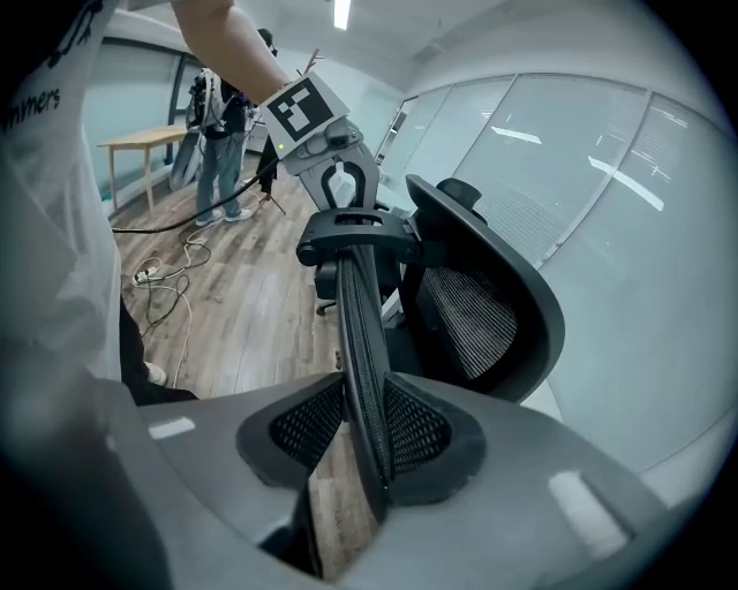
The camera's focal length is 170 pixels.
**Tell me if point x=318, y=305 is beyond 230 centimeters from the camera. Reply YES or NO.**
NO

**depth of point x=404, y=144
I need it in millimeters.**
2507 millimeters

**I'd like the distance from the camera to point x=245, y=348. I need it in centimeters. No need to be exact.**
93 centimeters

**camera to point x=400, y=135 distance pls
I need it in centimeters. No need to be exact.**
271 centimeters

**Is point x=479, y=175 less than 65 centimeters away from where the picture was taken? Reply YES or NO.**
NO

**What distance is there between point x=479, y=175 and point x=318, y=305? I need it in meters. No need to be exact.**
1.74 meters

